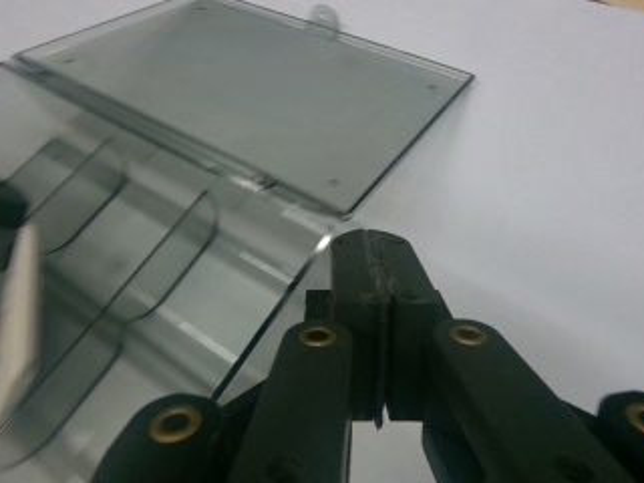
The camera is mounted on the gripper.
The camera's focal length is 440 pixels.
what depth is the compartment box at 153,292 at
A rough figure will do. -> 18 cm
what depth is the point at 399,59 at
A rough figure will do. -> 23 cm
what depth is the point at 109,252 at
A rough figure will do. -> 20 cm
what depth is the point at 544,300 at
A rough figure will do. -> 16 cm
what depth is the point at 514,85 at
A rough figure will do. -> 21 cm
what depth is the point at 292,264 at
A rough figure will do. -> 18 cm
